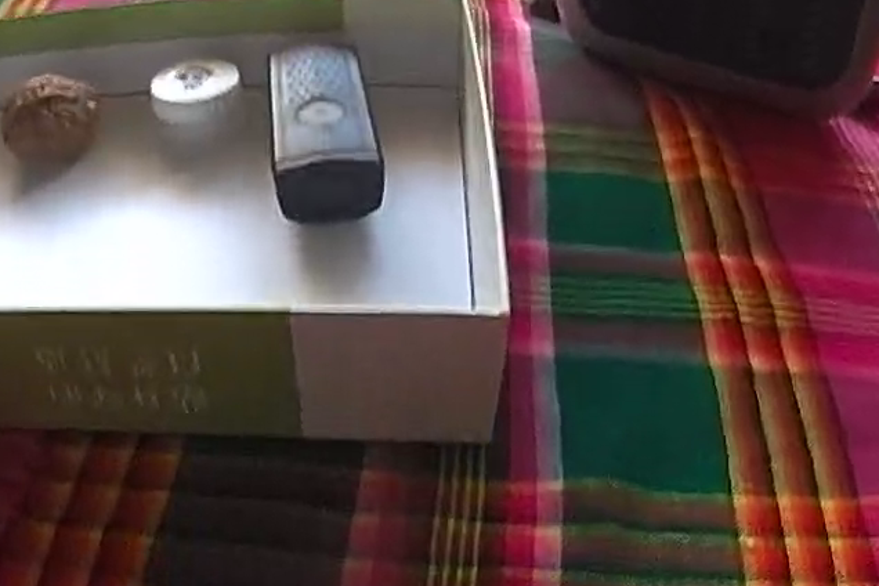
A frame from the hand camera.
**Question:** To place the black remote at the box seen at (11, 329), would a person move it down or up in the picture?
**Answer:** down

**Question:** Which way does the box seen at (11, 329) need to move, left or right, to be horizontally centred in the photo?
**Answer:** right

**Question:** What horizontal direction, left or right, takes the black remote to the box seen at (11, 329) in this picture?
**Answer:** left

**Question:** Hey, can you tell me if the black remote is wider than 6 cm?
**Answer:** no

